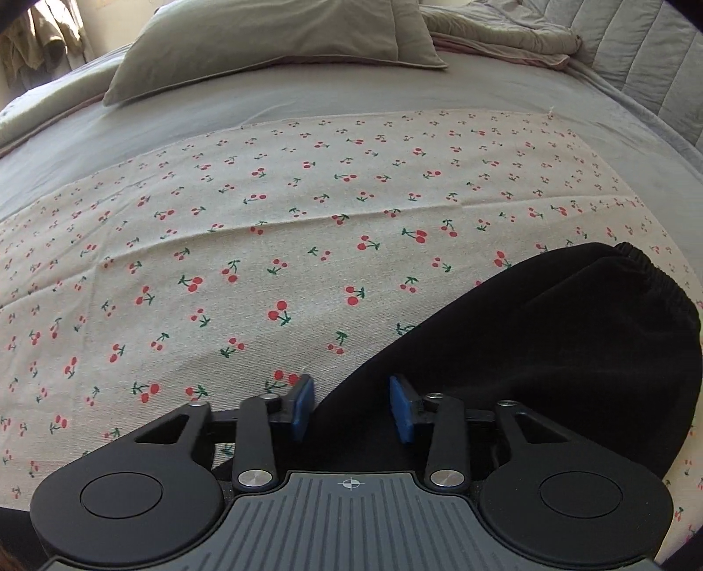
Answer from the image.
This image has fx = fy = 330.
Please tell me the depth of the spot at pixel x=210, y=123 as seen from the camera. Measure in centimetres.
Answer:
33.5 centimetres.
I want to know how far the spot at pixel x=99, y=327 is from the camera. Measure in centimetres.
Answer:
17.3 centimetres.
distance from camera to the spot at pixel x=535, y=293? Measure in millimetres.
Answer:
157 millimetres.
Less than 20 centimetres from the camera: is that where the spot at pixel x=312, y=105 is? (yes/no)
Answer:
No.
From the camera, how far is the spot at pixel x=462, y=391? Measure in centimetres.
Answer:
13.5 centimetres.
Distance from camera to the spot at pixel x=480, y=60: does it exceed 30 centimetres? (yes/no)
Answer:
Yes.
